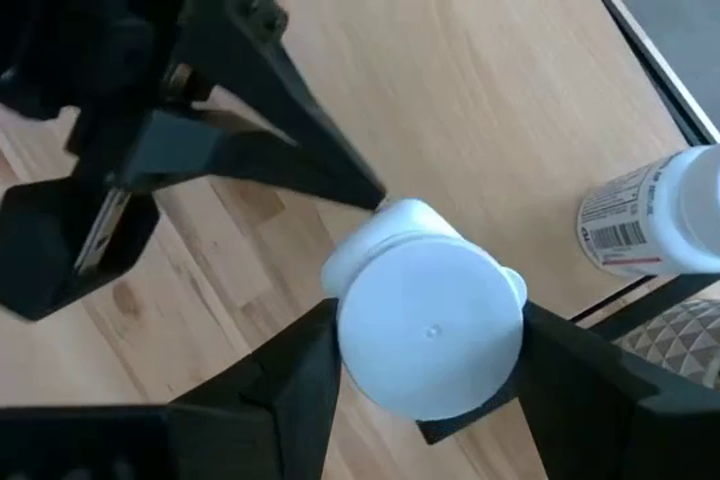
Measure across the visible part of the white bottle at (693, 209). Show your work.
Real size ≈ 4.6 cm
Edge pixels: (686, 150), (702, 273)
Size in pixels = √((702 − 686)² + (273 − 150)²) = 124 px
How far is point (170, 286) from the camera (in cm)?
36.3
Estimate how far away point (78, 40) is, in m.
0.113
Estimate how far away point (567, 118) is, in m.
0.235
